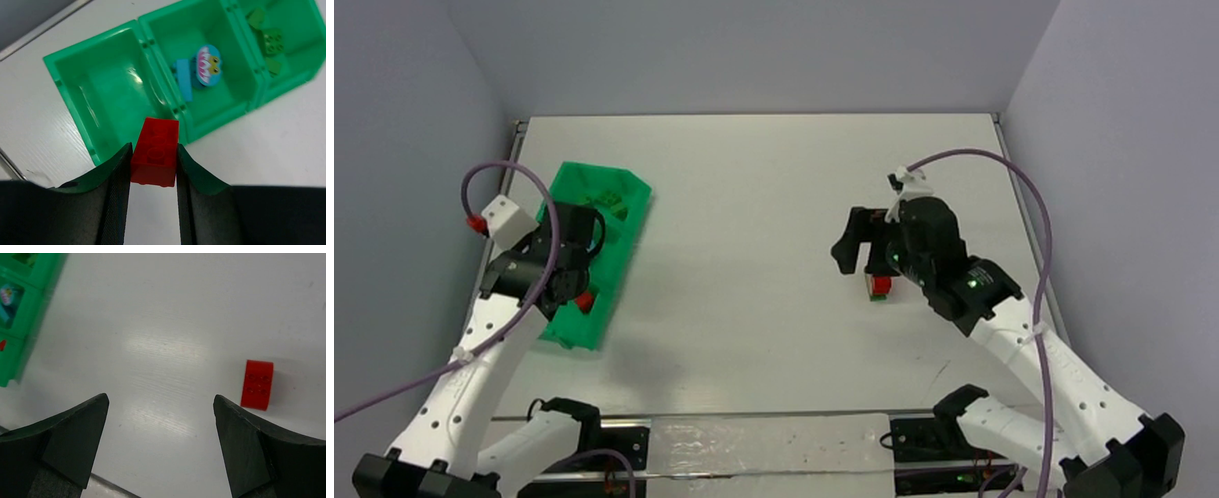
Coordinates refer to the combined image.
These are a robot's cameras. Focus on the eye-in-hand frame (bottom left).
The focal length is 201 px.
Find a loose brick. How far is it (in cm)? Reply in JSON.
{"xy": [257, 384], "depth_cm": 24.1}
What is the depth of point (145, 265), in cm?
38.5
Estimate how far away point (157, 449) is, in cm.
35.0
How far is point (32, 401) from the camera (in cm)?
46.5
